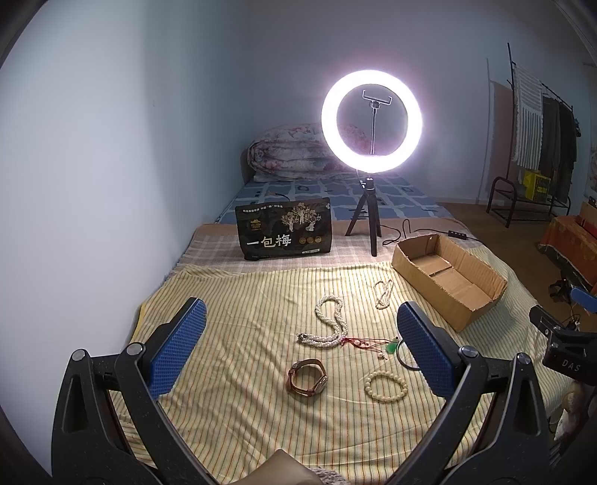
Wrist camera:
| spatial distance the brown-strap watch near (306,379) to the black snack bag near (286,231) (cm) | 36.2 |
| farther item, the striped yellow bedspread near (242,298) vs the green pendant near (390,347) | striped yellow bedspread |
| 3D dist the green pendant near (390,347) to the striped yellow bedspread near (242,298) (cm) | 30.2 |
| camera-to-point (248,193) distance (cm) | 115.2 |
